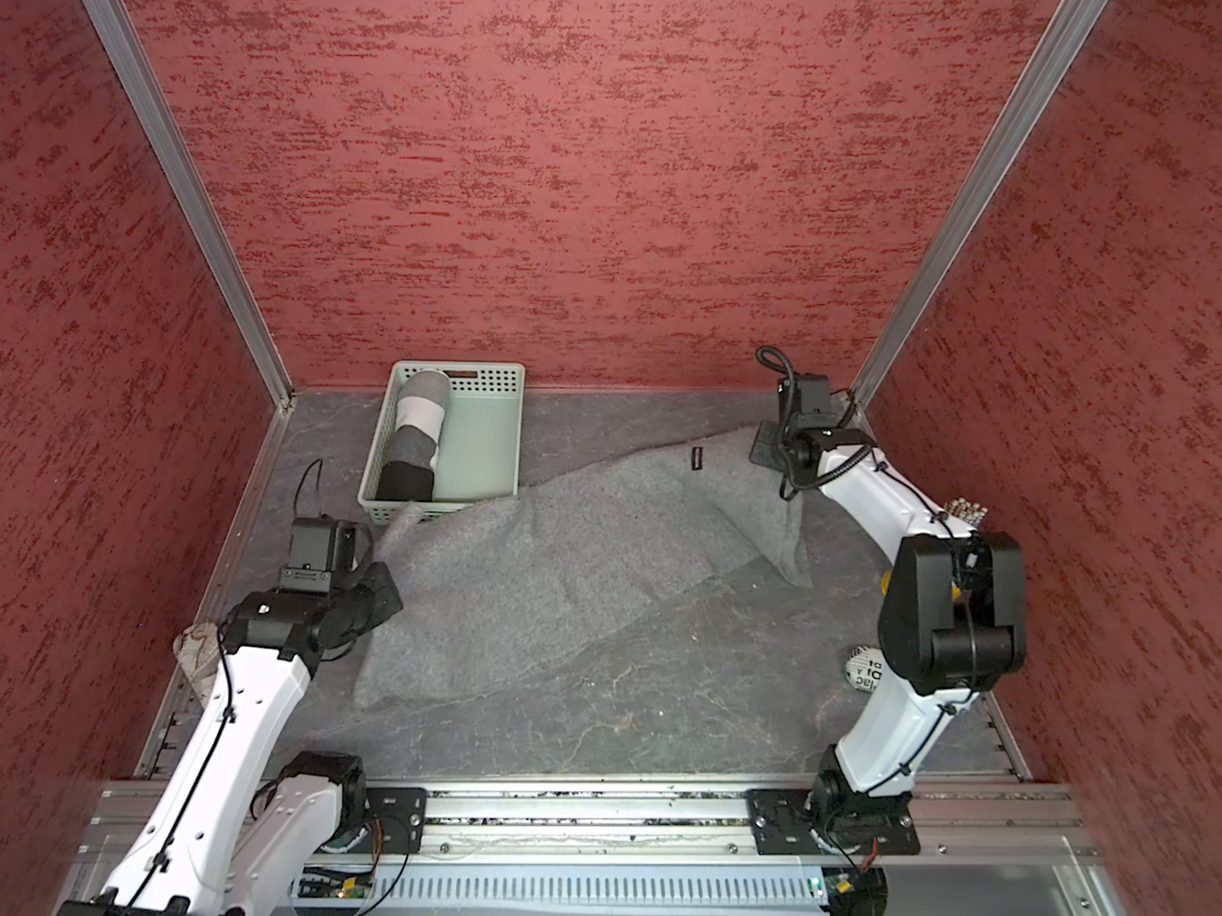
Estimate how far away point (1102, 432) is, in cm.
73.3
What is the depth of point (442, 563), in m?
0.893
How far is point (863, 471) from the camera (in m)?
0.633
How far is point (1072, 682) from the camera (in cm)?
77.6
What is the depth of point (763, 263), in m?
1.031
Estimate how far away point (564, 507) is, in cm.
105.1
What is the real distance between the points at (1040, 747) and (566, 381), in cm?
93.9
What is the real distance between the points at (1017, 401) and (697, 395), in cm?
52.6
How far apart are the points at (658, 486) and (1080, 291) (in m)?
0.624
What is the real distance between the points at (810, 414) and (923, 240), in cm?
49.8
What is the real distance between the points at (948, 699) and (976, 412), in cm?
58.5
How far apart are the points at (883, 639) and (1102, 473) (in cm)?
43.3
